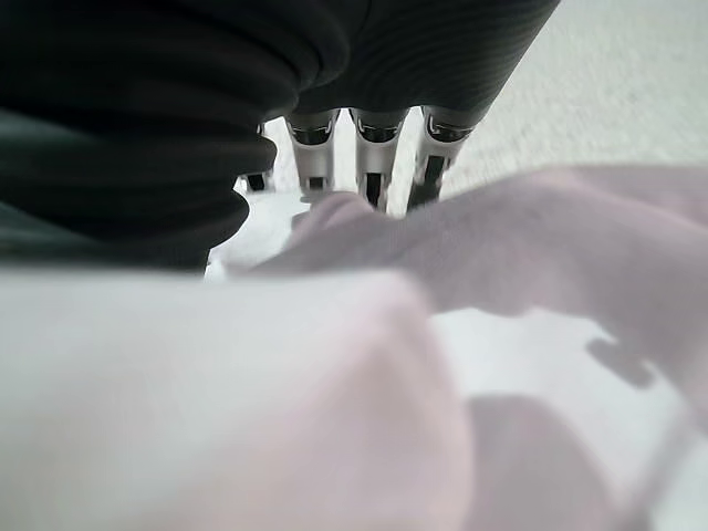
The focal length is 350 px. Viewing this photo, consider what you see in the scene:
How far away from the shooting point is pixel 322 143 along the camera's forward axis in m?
0.125

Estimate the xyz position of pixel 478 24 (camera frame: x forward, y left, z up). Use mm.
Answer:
(67, -28, 50)

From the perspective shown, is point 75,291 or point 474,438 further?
point 474,438

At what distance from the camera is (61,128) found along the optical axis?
4.5 cm

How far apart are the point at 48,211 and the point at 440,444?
87 millimetres

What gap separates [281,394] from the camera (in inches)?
2.56

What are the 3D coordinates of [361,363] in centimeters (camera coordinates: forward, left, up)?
(9.1, -0.7, -2.1)

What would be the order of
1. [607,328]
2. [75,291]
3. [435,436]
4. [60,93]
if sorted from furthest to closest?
[607,328] > [435,436] > [75,291] > [60,93]

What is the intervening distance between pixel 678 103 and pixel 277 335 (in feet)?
0.961

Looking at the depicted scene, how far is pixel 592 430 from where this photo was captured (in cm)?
9.6

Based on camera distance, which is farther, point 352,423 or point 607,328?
point 607,328

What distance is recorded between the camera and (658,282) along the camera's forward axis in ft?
0.374

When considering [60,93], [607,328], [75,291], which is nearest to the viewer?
[60,93]

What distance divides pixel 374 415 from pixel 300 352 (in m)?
0.022

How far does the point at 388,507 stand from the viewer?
66mm

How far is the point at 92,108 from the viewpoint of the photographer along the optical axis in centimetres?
4.1

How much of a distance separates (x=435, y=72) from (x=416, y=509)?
3.67 inches

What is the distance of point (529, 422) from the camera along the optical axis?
0.093m

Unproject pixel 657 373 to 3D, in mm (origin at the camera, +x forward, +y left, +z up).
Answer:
(98, -93, -26)

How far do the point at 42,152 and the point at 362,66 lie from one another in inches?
2.52

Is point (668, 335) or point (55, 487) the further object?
point (668, 335)

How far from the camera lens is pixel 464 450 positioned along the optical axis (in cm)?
8.3

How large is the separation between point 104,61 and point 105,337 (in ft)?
0.138
